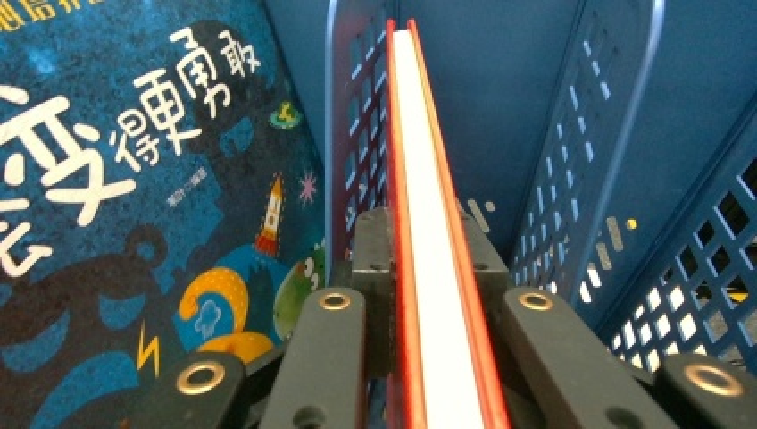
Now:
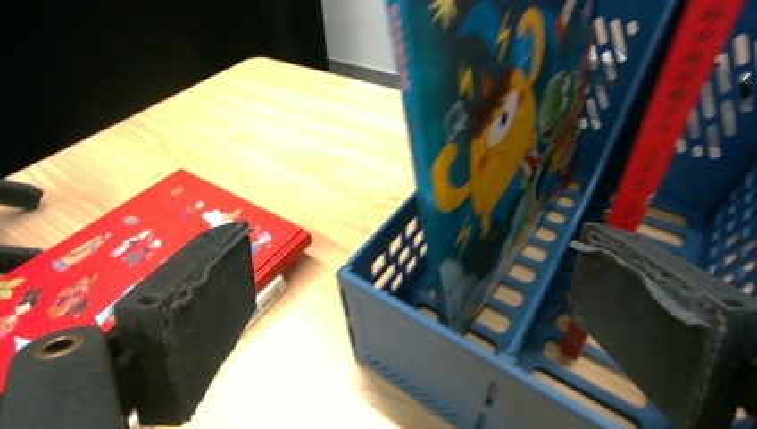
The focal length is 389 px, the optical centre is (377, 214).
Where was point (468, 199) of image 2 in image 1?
out of view
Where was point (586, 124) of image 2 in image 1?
hidden
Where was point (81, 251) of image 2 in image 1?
out of view
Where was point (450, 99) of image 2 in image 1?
out of view
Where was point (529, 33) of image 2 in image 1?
[208, 299]
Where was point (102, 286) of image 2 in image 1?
out of view
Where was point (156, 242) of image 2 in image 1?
out of view
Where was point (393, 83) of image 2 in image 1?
hidden
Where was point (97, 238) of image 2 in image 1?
out of view
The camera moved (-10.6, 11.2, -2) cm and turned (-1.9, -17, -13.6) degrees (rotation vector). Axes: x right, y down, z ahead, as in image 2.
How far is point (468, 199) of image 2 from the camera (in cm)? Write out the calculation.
Same point in image 1: out of view, so can't triangulate
Depth by eye ≈ 20.0 cm
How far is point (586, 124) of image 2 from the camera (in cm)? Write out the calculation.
Same point in image 1: hidden, so can't triangulate
Depth by eye ≈ 32.5 cm
